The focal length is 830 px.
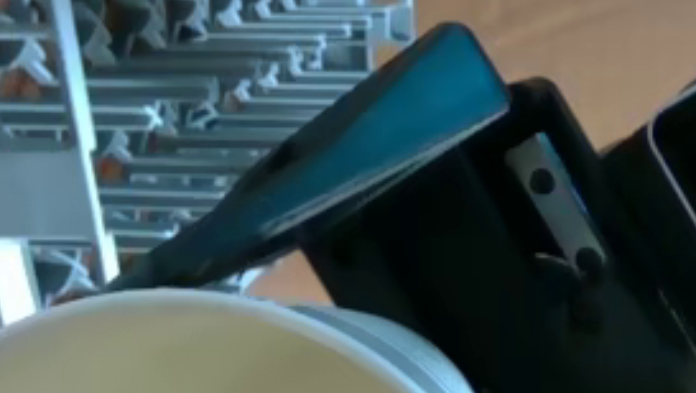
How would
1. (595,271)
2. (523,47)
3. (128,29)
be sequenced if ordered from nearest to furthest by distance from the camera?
(595,271) → (128,29) → (523,47)

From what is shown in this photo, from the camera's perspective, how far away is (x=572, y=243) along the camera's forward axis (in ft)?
0.537

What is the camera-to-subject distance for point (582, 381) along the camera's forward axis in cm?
16.1

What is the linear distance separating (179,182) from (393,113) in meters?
0.285

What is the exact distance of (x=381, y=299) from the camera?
0.577ft

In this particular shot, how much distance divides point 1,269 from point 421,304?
20.6 centimetres

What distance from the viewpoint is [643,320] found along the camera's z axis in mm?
154

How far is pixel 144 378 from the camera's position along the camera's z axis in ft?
0.425

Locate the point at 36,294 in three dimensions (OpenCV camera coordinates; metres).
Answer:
(-0.115, 0.038, 0.338)

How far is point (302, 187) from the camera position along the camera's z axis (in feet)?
0.436

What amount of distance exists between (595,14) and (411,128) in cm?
77.2

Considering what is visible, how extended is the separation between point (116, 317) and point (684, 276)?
0.109 metres

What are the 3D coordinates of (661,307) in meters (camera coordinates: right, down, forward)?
(0.064, 0.023, 0.161)

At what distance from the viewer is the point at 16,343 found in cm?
11.7

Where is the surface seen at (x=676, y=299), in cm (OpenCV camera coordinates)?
(7.0, 2.2, 16.6)

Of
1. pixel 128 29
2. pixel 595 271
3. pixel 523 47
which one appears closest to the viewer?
pixel 595 271

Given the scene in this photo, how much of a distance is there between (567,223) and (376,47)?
0.599 m

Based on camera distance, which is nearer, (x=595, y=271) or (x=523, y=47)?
(x=595, y=271)

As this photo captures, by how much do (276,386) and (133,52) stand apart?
1.283 ft

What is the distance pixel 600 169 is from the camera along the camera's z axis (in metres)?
0.167

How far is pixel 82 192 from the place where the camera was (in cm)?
30.7
